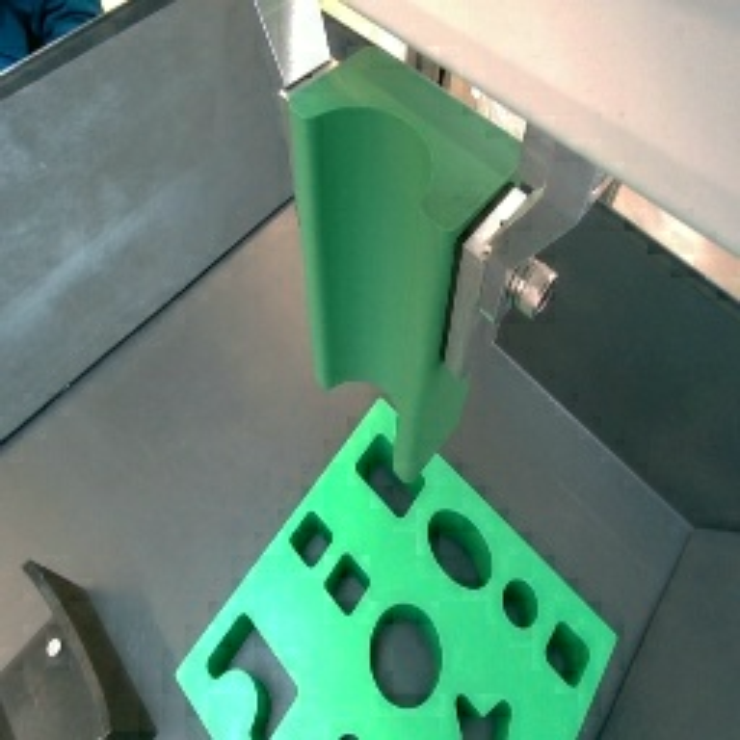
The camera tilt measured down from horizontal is 58°.
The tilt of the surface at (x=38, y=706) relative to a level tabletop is 1°.
